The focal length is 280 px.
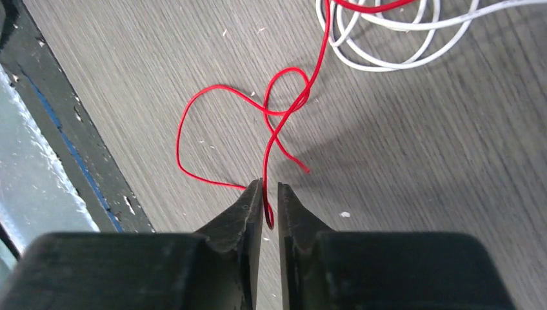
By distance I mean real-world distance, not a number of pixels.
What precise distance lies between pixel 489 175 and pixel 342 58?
75mm

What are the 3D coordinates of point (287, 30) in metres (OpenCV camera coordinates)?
(0.006, -0.058, 0.129)

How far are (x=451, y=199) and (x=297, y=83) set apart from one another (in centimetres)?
8.6

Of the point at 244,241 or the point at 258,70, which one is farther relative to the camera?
the point at 258,70

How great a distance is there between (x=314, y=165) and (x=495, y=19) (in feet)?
0.299

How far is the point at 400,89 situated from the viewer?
0.113m

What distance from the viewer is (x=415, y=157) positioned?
119 mm

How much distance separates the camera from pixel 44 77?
265 millimetres

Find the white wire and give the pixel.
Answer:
(386, 66)

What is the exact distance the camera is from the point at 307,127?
14.1 centimetres

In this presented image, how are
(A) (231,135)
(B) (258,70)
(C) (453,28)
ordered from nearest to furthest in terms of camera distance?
(C) (453,28), (B) (258,70), (A) (231,135)

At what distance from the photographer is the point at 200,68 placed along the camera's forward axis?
0.537 ft

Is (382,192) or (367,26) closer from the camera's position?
(367,26)

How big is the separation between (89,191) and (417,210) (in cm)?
31.5

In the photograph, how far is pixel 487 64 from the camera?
96 mm

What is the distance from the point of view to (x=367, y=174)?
0.438ft

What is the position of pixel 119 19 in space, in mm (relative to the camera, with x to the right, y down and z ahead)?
(-104, -91, 185)

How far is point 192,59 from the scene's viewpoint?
0.164m
